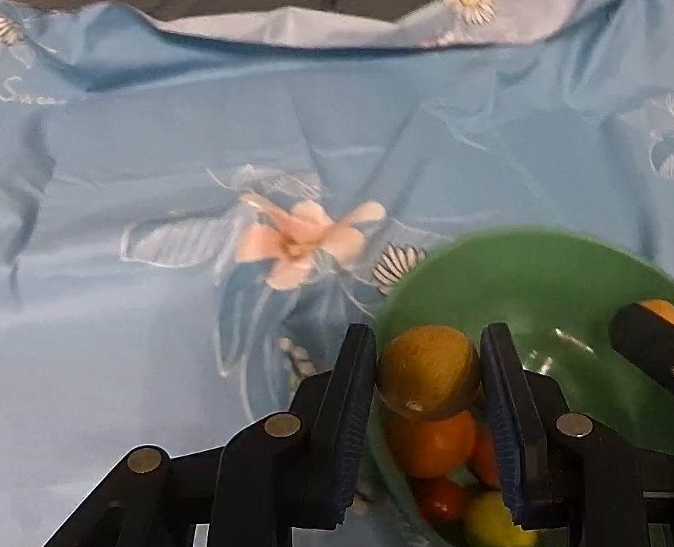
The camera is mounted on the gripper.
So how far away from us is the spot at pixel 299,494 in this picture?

7.2 cm

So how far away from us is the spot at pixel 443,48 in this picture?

51.7 cm

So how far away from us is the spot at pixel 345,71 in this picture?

50.6 cm

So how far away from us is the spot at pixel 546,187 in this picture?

41.4 cm

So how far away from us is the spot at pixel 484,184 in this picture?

40.1 cm

